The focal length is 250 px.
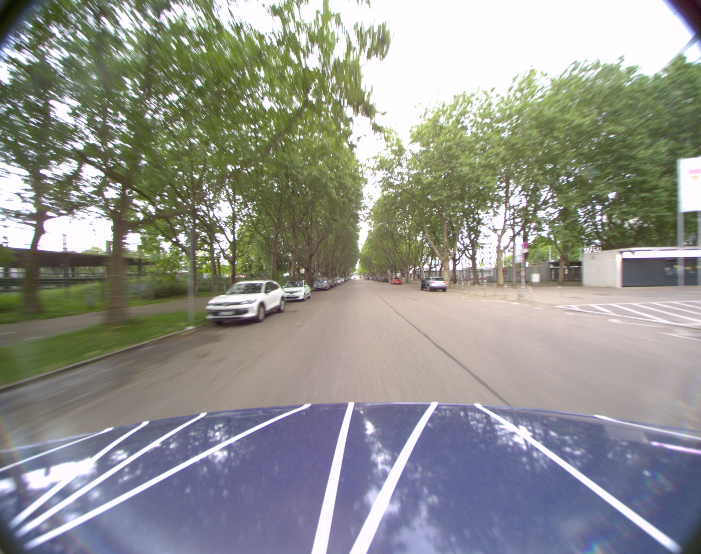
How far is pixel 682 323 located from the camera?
859 cm

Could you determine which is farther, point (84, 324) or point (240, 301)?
point (84, 324)

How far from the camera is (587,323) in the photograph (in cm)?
886

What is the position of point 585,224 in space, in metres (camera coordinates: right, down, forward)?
(26.02, -6.12, 27.41)

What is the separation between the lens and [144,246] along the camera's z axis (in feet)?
70.5

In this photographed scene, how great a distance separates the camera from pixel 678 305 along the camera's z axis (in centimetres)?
1224

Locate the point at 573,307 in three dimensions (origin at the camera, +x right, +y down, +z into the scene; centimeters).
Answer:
(1167, 146, 1297)

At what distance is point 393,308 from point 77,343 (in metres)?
11.3

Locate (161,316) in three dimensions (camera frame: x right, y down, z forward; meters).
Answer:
(-8.12, 1.55, 10.49)

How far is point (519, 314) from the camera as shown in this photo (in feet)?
35.9

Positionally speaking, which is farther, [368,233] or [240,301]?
[368,233]

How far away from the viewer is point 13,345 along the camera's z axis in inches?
238

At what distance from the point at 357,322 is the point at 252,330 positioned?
3767 mm

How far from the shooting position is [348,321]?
31.4 ft

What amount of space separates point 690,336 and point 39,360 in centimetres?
1700

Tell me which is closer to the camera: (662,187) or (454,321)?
(454,321)

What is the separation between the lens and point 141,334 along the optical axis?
775 cm

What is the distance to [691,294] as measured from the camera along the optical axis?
16.6 meters

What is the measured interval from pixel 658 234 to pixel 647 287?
15.5 meters

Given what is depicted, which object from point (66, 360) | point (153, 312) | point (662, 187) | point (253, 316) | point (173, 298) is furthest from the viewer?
point (662, 187)

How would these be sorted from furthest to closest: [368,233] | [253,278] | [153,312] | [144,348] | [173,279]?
1. [368,233]
2. [253,278]
3. [173,279]
4. [153,312]
5. [144,348]

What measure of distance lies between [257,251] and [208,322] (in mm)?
46438

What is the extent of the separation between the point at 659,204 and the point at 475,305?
86.2ft
